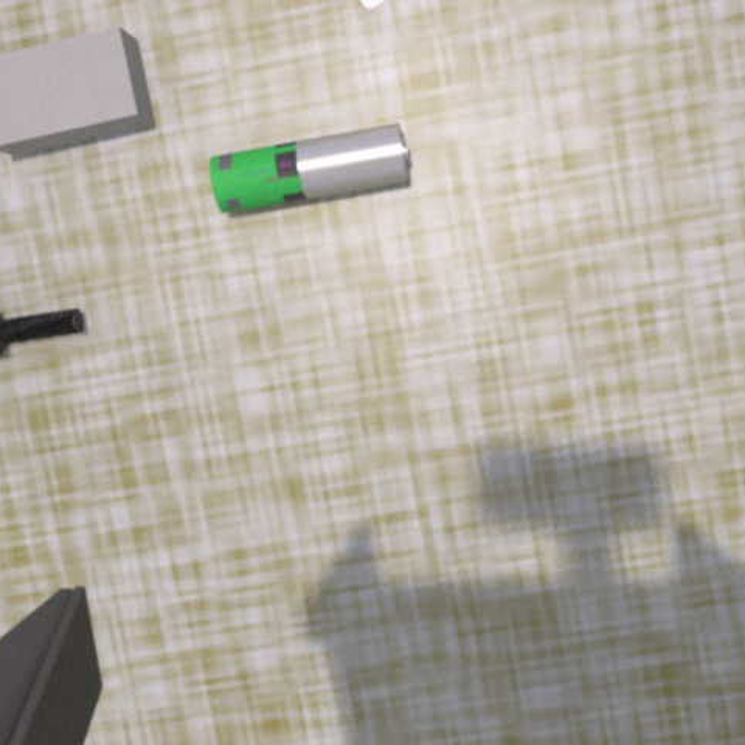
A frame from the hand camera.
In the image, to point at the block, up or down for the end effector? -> Up, toward the block.
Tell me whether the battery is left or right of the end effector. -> My answer: left.
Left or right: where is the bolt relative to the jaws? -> Left, that's it.
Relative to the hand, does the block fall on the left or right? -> For the block, it's left.
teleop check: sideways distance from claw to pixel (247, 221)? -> Around 2 inches left.
